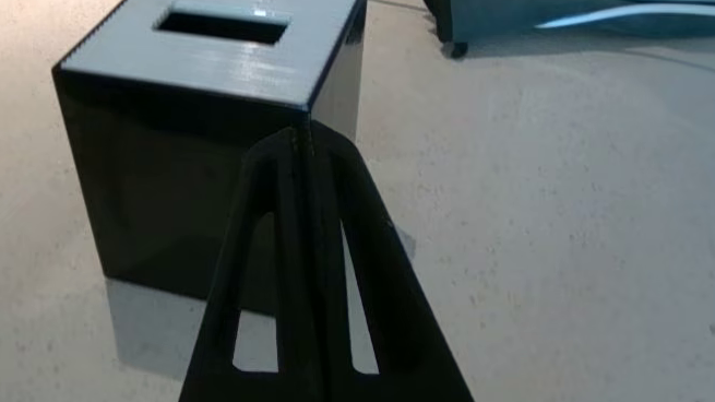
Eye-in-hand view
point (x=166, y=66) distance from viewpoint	13.0 in
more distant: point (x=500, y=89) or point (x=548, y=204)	point (x=500, y=89)
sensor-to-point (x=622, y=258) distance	18.6 in
